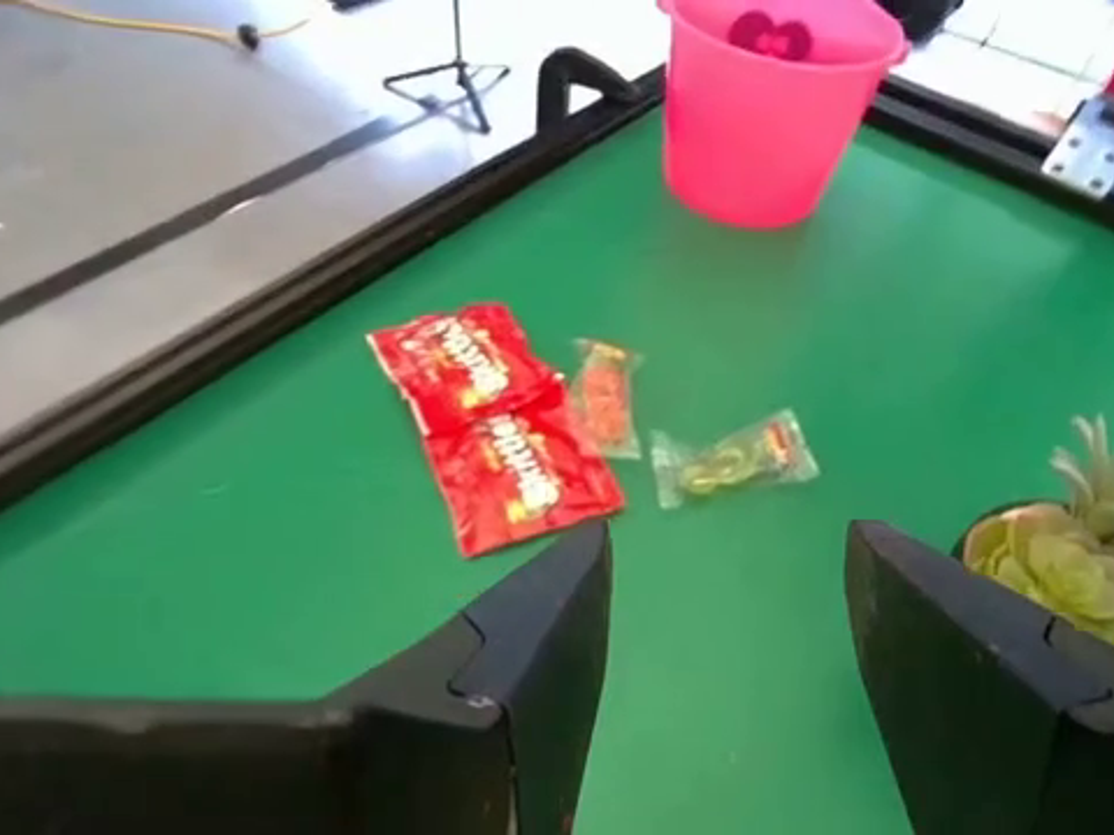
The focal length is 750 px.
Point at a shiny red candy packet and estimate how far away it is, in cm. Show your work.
Location: (456, 358)
Opposite edges: (400, 388), (524, 337)
Span in the image = sqrt((524 - 400)^2 + (388 - 337)^2) = 134 px
Actual span: about 6.9 cm
Distance = focal length * actual span / span in the image = 750 * 6.9 / 134 = 38.6 cm
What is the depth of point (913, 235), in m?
0.518
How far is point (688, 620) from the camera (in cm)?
31.1
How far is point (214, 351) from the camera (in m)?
0.357
